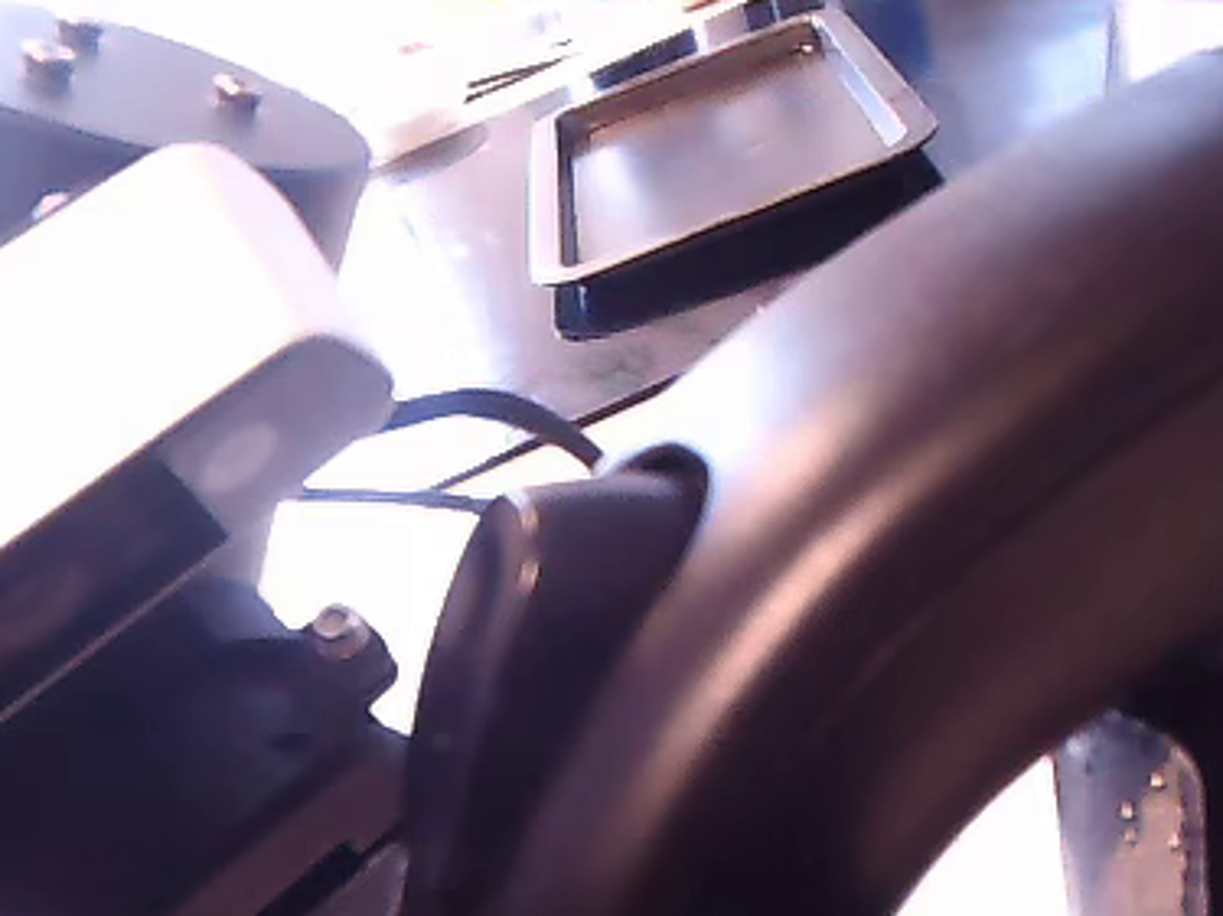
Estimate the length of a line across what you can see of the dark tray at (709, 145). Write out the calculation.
True size ≈ 22.3 cm
Edges: (533, 214), (894, 72)
Size in pixels = √((894 - 533)² + (214 - 72)²) = 388 px
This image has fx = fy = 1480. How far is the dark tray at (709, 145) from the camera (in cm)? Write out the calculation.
Depth = focal length × true size / size in pixels = 1480 × 22.3 / 388 = 85.1 cm
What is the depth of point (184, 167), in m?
0.12
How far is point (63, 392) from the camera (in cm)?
12.1
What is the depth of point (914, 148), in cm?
74.7
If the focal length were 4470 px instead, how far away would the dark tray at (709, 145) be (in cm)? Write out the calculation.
Depth = focal length × true size / size in pixels = 4470 × 22.3 / 388 = 256.9 cm
